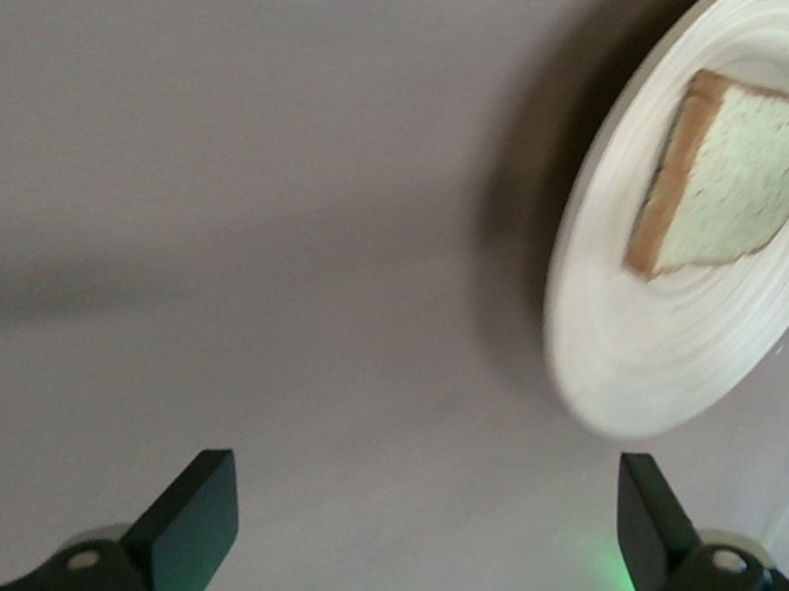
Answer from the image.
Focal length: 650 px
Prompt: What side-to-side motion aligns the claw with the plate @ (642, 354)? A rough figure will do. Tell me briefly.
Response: Looks like 120 millimeters to the right.

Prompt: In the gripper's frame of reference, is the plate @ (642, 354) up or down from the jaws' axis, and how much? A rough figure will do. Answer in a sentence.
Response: It's 28 millimeters down in the gripper's frame.

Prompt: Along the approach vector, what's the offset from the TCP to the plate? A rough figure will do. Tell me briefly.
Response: 244 millimeters forward.

